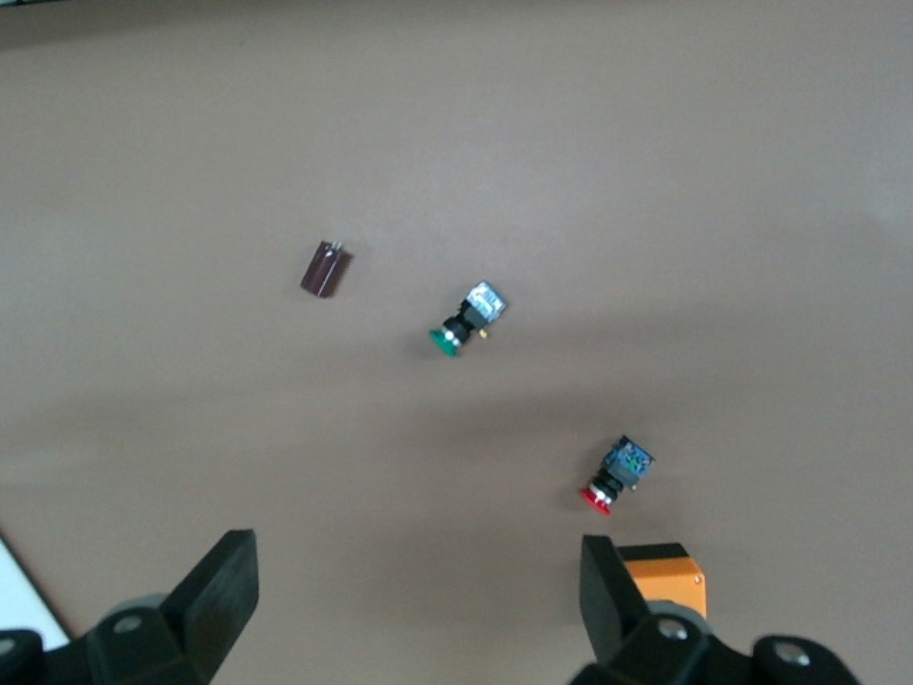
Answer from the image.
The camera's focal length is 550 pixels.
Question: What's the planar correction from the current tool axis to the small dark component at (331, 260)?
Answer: You'd move 11.1 cm left and 9.8 cm up.

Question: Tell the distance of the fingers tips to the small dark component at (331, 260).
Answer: Estimated at 41.8 cm.

